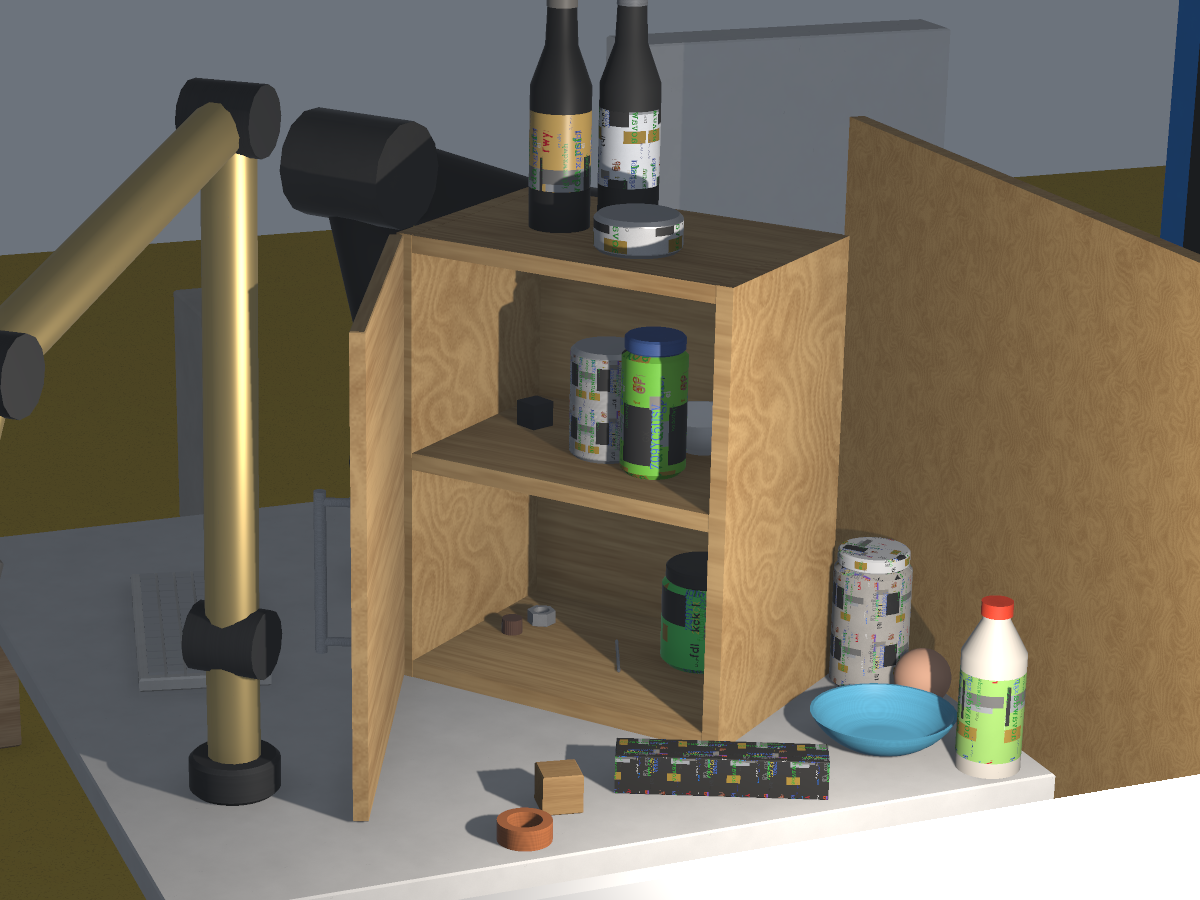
**What is the depth value of the bottle at pixel (991, 695)? Use meters. Just the number.**
2.67

**what depth is the spot at pixel (785, 702) at
Use meters. Just the number.**
2.86

**Checking: how far is the box at pixel (722, 768) from my camera right now? Use meters. Just the number.**
2.64

**Is the spot at pixel (176, 687) or is the spot at pixel (416, 877) the farther one from the camera?**
spot at pixel (176, 687)

